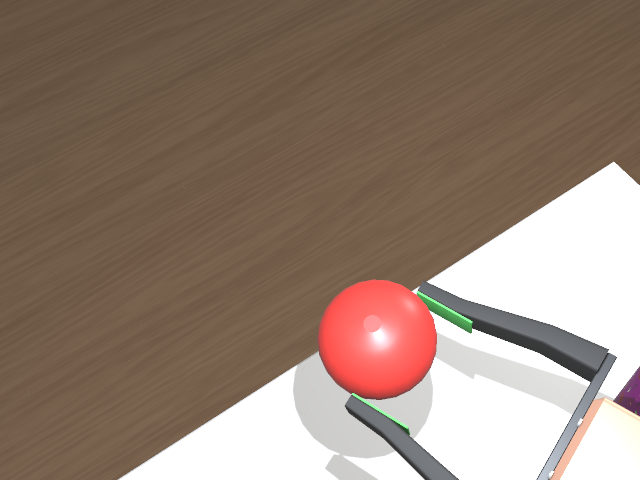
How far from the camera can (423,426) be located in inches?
31.56

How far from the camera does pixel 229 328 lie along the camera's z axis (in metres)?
1.724

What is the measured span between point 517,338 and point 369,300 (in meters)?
0.093

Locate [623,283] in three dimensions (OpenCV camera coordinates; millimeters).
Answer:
(294, 42, 879)

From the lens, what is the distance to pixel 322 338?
1.771ft

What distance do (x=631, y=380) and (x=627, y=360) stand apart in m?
0.093

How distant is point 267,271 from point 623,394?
1091 mm

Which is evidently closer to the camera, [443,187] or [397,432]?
[397,432]

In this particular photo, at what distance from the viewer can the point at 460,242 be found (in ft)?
6.000

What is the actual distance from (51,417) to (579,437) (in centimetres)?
130.0

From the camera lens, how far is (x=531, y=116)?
2001 millimetres

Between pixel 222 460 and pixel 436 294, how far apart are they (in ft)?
1.051

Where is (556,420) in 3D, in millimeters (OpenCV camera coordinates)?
(210, 160, 805)

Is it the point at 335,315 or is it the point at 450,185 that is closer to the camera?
the point at 335,315

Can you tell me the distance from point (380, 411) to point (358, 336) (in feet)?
0.155

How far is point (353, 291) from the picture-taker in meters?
0.541

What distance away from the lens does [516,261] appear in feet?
2.922

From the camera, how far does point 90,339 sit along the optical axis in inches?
67.32

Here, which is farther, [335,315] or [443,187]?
[443,187]

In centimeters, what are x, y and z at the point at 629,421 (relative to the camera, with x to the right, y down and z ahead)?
(17.3, 10.1, 50.7)

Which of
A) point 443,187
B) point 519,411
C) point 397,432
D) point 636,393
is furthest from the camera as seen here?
point 443,187

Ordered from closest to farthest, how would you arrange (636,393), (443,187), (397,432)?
(397,432)
(636,393)
(443,187)

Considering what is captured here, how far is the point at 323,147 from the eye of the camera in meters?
1.951
